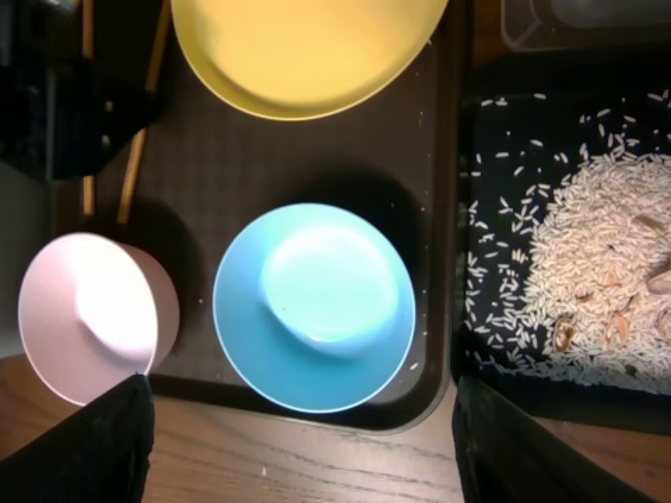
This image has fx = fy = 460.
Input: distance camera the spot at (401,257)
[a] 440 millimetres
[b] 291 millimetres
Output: [b] 291 millimetres
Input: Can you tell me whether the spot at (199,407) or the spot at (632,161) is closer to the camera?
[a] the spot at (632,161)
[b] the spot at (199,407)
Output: [a] the spot at (632,161)
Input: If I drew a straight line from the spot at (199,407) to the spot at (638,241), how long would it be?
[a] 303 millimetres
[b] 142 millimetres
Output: [a] 303 millimetres
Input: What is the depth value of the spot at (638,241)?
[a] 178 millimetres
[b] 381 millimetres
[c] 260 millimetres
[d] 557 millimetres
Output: [c] 260 millimetres
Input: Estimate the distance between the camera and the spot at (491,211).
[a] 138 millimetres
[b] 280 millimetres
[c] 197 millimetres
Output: [b] 280 millimetres
